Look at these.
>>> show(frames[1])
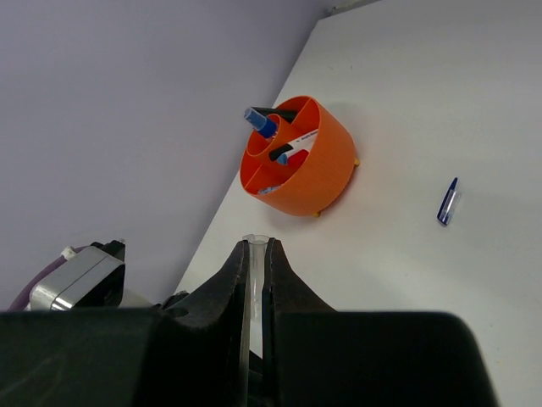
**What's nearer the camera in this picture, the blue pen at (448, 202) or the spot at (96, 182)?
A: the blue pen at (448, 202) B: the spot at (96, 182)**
A: the blue pen at (448, 202)

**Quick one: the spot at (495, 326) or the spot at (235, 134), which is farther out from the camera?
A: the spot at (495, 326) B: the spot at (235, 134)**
B: the spot at (235, 134)

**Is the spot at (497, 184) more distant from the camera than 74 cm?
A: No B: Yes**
A: No

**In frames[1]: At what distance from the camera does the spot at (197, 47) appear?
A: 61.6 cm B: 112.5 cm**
A: 61.6 cm

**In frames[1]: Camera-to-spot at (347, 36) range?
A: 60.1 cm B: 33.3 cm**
A: 60.1 cm

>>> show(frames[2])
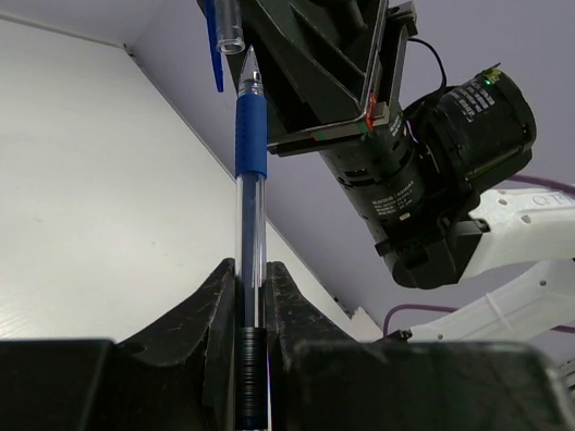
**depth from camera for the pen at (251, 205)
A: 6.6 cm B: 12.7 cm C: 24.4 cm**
B: 12.7 cm

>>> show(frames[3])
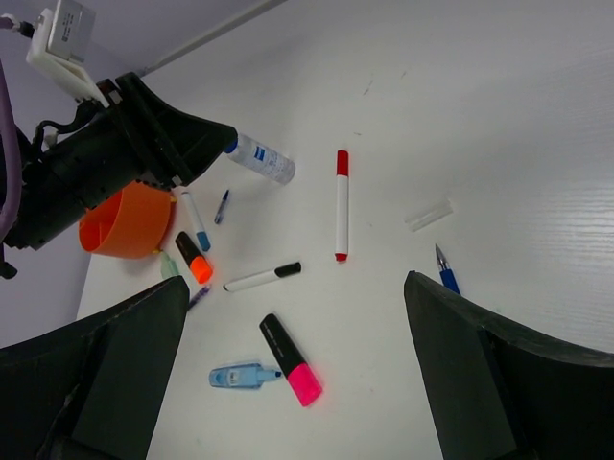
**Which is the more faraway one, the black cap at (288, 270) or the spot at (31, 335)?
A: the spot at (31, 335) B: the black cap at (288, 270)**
A: the spot at (31, 335)

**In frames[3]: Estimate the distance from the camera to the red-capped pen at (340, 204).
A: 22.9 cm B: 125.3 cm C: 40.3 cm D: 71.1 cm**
C: 40.3 cm

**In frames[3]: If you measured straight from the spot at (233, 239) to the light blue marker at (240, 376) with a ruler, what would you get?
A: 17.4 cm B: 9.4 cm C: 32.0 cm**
A: 17.4 cm

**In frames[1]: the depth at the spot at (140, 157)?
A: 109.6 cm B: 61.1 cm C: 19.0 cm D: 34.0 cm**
B: 61.1 cm

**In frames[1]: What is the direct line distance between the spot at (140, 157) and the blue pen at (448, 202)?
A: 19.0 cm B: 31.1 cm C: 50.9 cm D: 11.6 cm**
C: 50.9 cm

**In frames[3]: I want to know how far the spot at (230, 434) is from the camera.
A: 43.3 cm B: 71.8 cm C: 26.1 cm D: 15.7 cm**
A: 43.3 cm

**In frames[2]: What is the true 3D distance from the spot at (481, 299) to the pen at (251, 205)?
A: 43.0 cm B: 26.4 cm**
A: 43.0 cm

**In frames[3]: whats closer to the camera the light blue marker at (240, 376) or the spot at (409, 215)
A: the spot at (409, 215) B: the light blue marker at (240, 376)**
A: the spot at (409, 215)

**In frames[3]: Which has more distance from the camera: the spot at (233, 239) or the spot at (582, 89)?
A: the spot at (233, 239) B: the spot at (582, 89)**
A: the spot at (233, 239)

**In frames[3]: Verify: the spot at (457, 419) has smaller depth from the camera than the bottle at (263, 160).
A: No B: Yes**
B: Yes

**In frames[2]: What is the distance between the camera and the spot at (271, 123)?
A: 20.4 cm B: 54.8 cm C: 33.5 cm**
A: 20.4 cm

